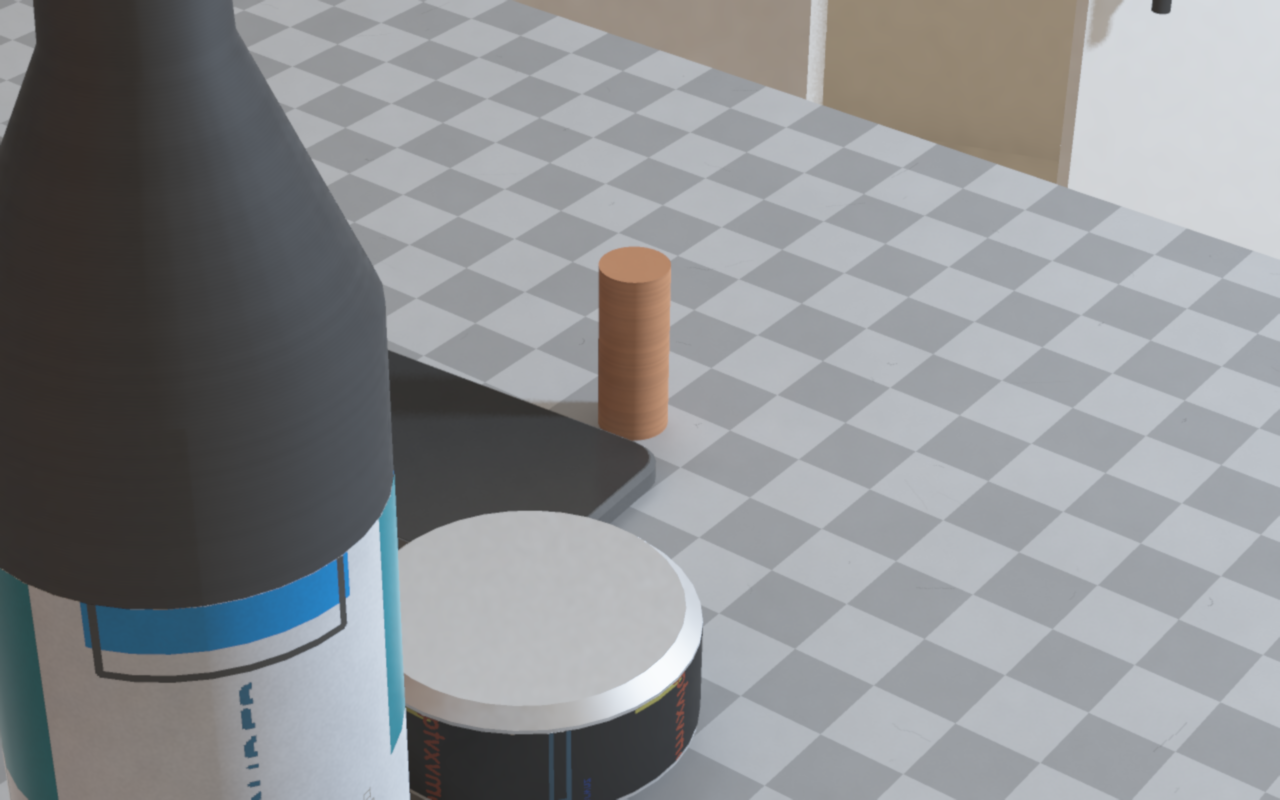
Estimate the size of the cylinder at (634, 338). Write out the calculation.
Real size ~ 5.6 cm
Edges: (634, 247), (634, 440)
Apparent size = 440 - 247 = 193 px
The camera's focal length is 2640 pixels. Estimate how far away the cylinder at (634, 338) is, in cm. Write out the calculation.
Depth = focal length * real size / apparent size = 2640 * 5.6 / 193 = 76.6 cm
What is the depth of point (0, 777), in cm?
63.1
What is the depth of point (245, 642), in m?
0.450
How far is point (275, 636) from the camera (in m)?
0.452
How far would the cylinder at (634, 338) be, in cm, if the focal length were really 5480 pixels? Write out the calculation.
Depth = focal length * real size / apparent size = 5480 * 5.6 / 193 = 159.0 cm
